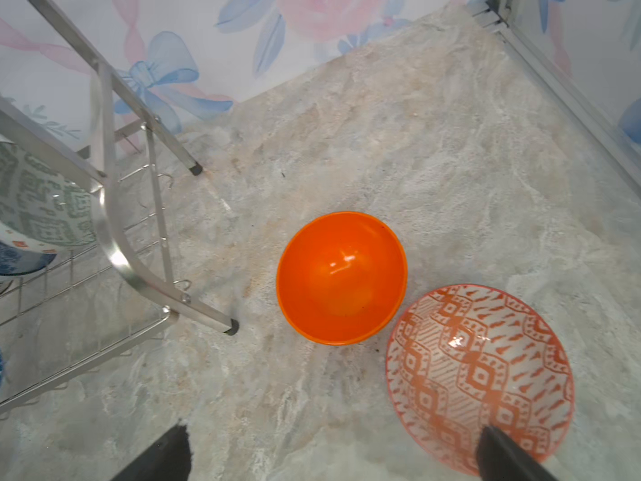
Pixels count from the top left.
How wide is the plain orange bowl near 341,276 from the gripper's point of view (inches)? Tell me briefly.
Around 4.6 inches across.
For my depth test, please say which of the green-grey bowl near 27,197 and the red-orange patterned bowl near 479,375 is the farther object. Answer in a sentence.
The green-grey bowl, it's more distant.
